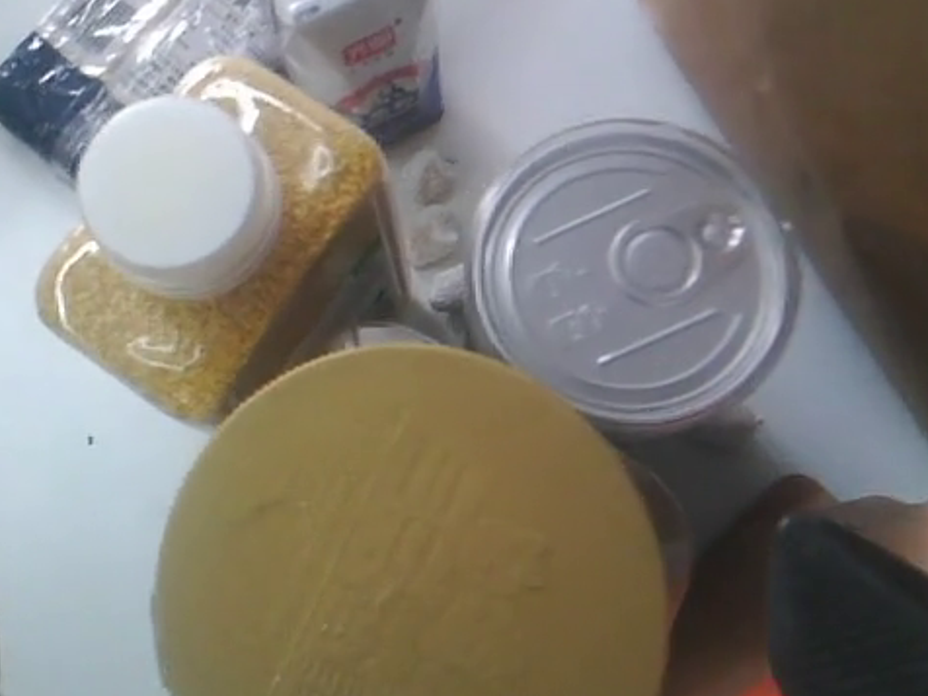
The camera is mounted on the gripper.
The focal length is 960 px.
Query: To get the small white cap at x=180, y=195 over to the round gold lid, would it have to go right or left in the image?
A. left B. right
Result: B. right
Query: Picture-wise, does getting the small white cap at x=180, y=195 to the round gold lid require moving it down or up?
A. down B. up
Result: A. down
